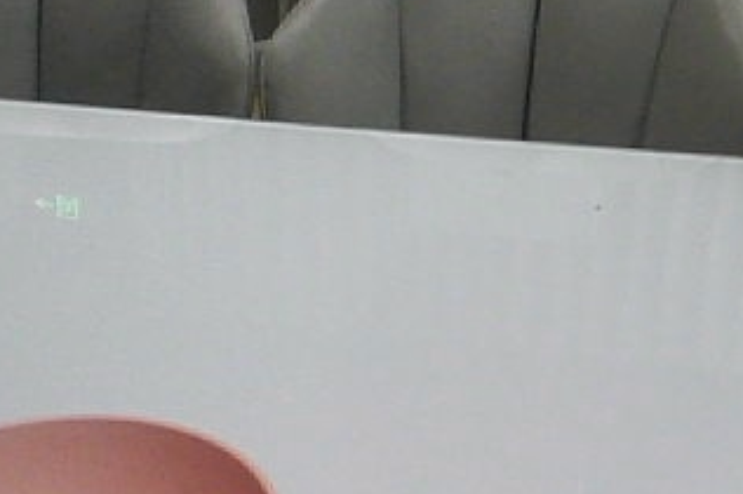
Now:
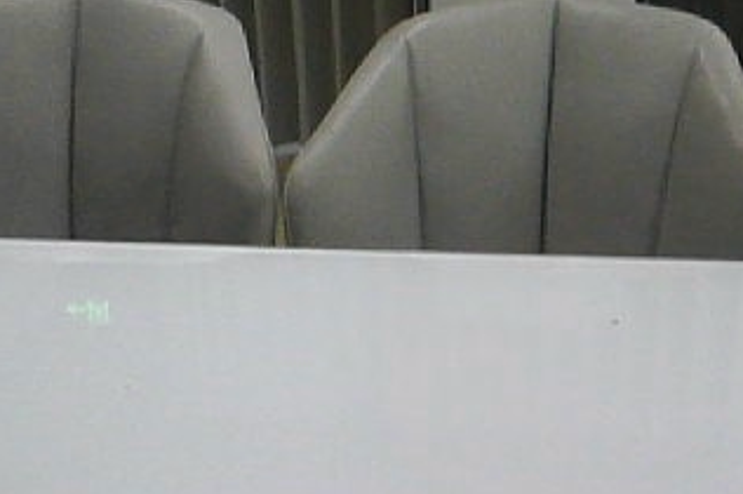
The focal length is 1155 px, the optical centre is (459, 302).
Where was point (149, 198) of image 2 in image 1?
[120, 66]
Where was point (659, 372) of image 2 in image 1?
[639, 255]
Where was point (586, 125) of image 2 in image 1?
[576, 12]
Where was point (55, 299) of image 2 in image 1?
[17, 155]
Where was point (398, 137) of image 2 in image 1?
[381, 14]
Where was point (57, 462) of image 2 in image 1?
[15, 311]
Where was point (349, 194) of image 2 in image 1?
[328, 70]
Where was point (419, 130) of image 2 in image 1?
[403, 8]
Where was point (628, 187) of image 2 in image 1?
[616, 78]
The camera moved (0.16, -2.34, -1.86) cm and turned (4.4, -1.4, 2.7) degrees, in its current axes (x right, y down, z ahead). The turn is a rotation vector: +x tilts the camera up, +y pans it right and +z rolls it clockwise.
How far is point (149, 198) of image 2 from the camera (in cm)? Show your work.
Same point in image 1: (120, 66)
Lens distortion: small
Without the rotation = (120, 66) rotated by (-4.4, 1.4, -2.7) degrees = (146, 174)
Parallax in y = 174 - 198 = -24 px
Pixels from centre = 174 - 302 = -128 px
Depth = (focal length * move down - pixels from centre * move ahead) / parallax = (1155 * (-2.34) - (-128) * (-1.86)) / (-24) = (-2702.7 - 238.08) / (-24) = -2940.78 / (-24) = 122.5 cm
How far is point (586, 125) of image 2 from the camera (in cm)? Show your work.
Same point in image 1: (576, 12)
Lens distortion: small
Without the rotation = (576, 12) rotated by (-4.4, 1.4, -2.7) degrees = (591, 98)
Parallax in y = 98 - 125 = -27 px
Pixels from centre = 98 - 302 = -204 px
Depth = (focal length * move down - pixels from centre * move ahead) / parallax = (1155 * (-2.34) - (-204) * (-1.86)) / (-27) = (-2702.7 - 379.44) / (-27) = -3082.14 / (-27) = 114.2 cm
